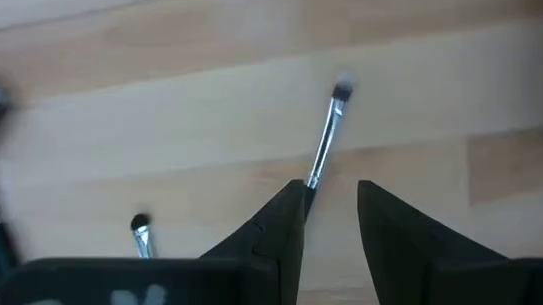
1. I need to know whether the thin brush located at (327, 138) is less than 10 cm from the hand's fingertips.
yes
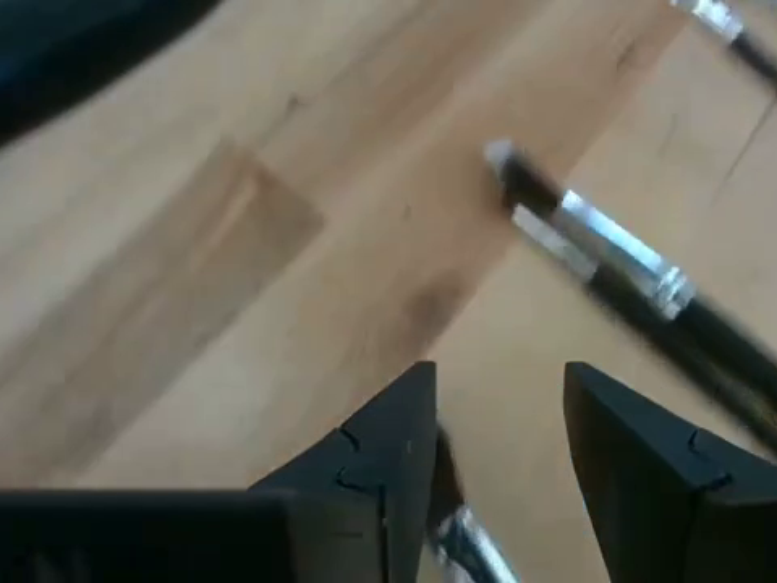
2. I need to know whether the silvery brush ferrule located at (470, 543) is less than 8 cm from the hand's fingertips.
yes
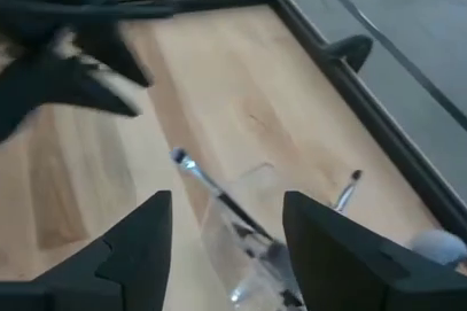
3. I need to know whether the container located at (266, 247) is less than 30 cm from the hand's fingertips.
yes
